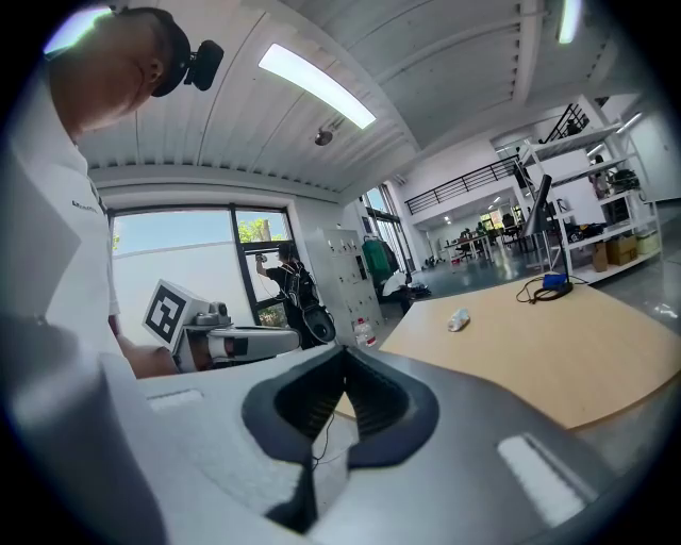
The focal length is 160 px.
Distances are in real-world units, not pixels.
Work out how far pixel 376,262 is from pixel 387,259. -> The distance is about 0.29 meters.
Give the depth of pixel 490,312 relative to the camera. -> That's 0.59 meters.
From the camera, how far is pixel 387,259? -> 3.47 meters, roughly.
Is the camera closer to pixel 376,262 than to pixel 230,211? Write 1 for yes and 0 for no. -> 0
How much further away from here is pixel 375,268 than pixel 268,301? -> Around 1.29 meters, I think.
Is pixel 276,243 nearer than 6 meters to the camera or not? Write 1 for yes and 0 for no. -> 1
